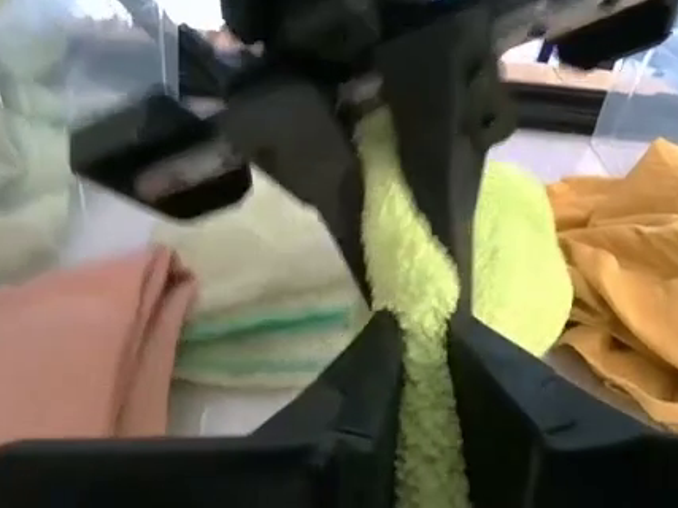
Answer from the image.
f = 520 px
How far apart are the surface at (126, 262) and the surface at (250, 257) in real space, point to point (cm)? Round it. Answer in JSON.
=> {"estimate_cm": 6}
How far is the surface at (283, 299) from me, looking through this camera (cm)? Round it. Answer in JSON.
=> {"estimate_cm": 26}
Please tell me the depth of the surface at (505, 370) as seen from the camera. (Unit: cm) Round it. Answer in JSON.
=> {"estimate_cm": 8}
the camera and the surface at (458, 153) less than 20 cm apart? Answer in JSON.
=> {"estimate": true}
